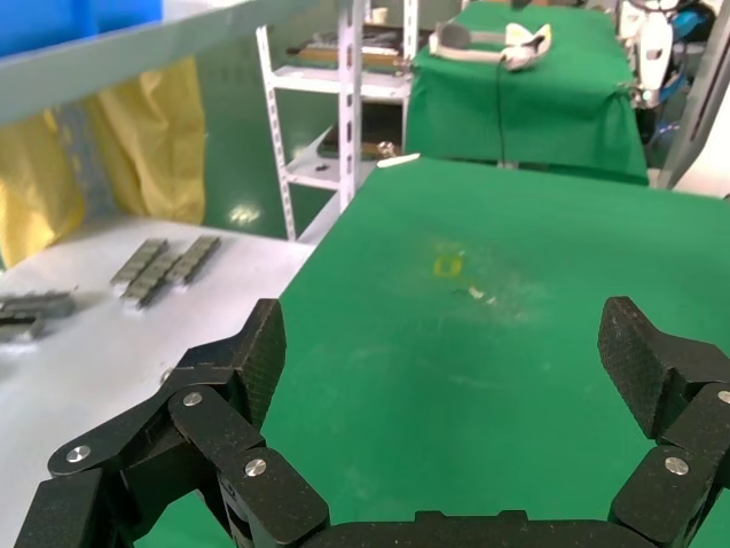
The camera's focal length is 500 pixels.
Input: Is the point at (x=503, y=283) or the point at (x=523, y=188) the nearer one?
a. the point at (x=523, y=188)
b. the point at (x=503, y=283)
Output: b.
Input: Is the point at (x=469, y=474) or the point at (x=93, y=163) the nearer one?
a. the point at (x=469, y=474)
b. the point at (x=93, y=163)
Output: a.
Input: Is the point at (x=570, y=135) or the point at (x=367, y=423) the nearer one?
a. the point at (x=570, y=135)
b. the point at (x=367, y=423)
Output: b.
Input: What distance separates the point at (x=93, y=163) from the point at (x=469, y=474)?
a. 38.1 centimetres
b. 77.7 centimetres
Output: b.
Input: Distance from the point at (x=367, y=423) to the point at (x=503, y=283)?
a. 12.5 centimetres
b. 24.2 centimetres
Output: b.
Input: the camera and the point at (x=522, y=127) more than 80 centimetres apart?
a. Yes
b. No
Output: a.
